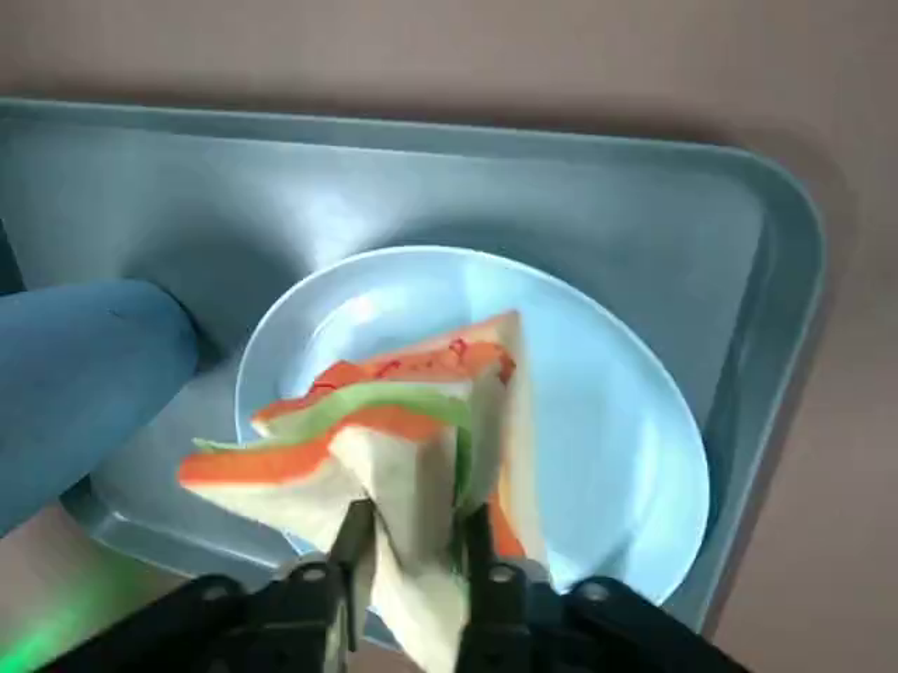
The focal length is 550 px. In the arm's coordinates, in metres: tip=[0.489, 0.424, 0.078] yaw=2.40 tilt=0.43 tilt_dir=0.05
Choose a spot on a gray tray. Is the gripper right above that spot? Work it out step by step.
Gray tray: at (591, 184)
Spot straight below the gripper: (421, 529)
Gap right in the picture: about 0.034 m
Gap up in the picture: about 0.088 m
Picture right, in the arm's axes = (cos(yaw), sin(yaw)) = (cos(2.40), sin(2.40)) = (-0.737, 0.675)
Picture up, in the arm's axes = (-sin(yaw), cos(yaw)) = (-0.675, -0.737)
Move = gap right * picture right + gap up * picture up = 0.034 * (-0.737, 0.675) + 0.088 * (-0.675, -0.737) = (-0.084, -0.042) m
Target = tip + move = (0.489, 0.424) + (-0.084, -0.042) = (0.405, 0.382) m
Length of the move = sqrt((-0.084)^2 + (-0.042)^2) = 0.094 m
Lined up (within 0.02 m)? 0.094 >= 0.02, so no
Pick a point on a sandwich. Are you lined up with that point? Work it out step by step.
Sandwich: at (399, 450)
Spot straight below the gripper: (421, 529)
Gap right in the picture: about -0.001 m
Gap up in the picture: about 0.035 m
Picture right, in the arm's axes = (cos(yaw), sin(yaw)) = (cos(2.40), sin(2.40)) = (-0.737, 0.675)
Picture up, in the arm's axes = (-sin(yaw), cos(yaw)) = (-0.675, -0.737)
Move = gap right * picture right + gap up * picture up = -0.001 * (-0.737, 0.675) + 0.035 * (-0.675, -0.737) = (-0.023, -0.026) m
Target = tip + move = (0.489, 0.424) + (-0.023, -0.026) = (0.466, 0.398) m
Length of the move = sqrt((-0.023)^2 + (-0.026)^2) = 0.035 m
Lined up (within 0.02 m)? 0.035 >= 0.02, so no
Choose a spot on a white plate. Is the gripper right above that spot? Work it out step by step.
White plate: at (602, 461)
Spot straight below the gripper: (421, 529)
Gap right in the picture: about 0.048 m
Gap up in the picture: about -0.009 m (measured in the arm's xy plane; from this camera angle, the point appears above the landing spot)
Picture right, in the arm's axes = (cos(yaw), sin(yaw)) = (cos(2.40), sin(2.40)) = (-0.737, 0.675)
Picture up, in the arm's axes = (-sin(yaw), cos(yaw)) = (-0.675, -0.737)
Move = gap right * picture right + gap up * picture up = 0.048 * (-0.737, 0.675) + (-0.009) * (-0.675, -0.737) = (-0.029, 0.039) m
Target = tip + move = (0.489, 0.424) + (-0.029, 0.039) = (0.460, 0.463) m
Length of the move = sqrt((-0.029)^2 + 0.039^2) = 0.049 m
Lined up (within 0.02 m)? 0.049 >= 0.02, so no
